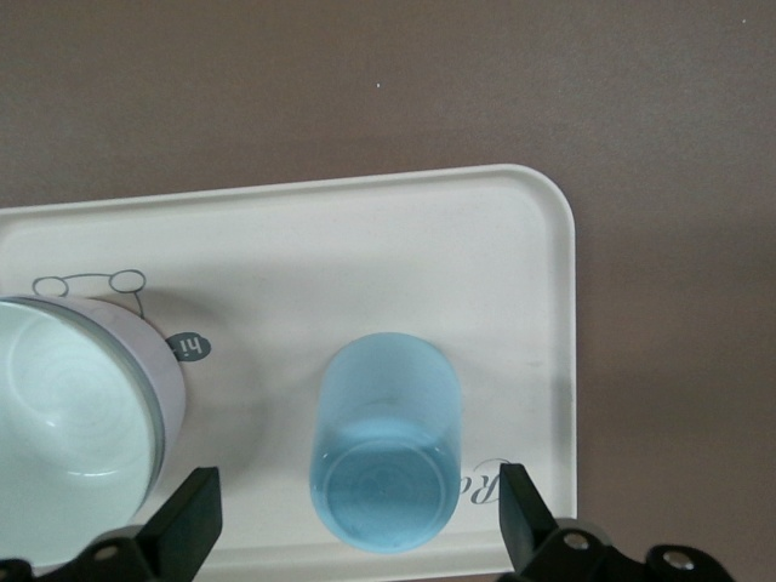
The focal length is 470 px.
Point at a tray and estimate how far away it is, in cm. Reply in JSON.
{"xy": [363, 229], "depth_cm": 23.2}
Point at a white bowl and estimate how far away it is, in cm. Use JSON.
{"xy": [66, 418], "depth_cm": 23.6}
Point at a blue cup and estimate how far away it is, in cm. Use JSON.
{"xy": [388, 443], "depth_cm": 16.2}
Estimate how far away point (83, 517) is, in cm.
22.4
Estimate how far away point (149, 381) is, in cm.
20.0
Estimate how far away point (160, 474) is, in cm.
20.8
